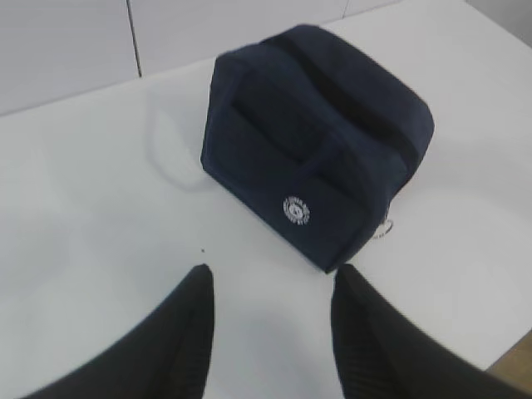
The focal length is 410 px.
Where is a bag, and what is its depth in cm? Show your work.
Pixel: (317, 136)
Edge pixels: (217, 60), (390, 199)
Apparent span = √((390 - 217)² + (199 - 60)²) = 222 px
Actual span ≈ 20.0 cm
Distance = focal length · actual span / apparent span = 410 · 20.0 / 222 = 36.9 cm
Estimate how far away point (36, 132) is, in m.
0.536
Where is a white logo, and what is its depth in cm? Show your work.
Pixel: (296, 209)
Edge pixels: (285, 199), (307, 222)
Apparent span = √((307 - 285)² + (222 - 199)²) = 32 px
Actual span ≈ 3.3 cm
Distance = focal length · actual span / apparent span = 410 · 3.3 / 32 = 42.3 cm
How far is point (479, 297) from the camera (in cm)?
48.1
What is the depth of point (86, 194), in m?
0.496
